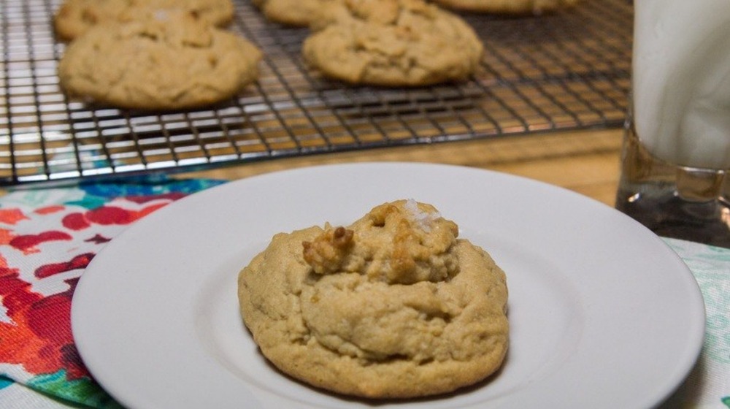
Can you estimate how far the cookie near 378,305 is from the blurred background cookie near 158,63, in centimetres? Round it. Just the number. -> 24
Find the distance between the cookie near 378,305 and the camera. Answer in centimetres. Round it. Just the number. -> 33
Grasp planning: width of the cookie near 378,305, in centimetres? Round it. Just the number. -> 7
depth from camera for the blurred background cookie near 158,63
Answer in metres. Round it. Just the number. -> 0.53
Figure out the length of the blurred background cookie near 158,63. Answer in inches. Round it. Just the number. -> 3
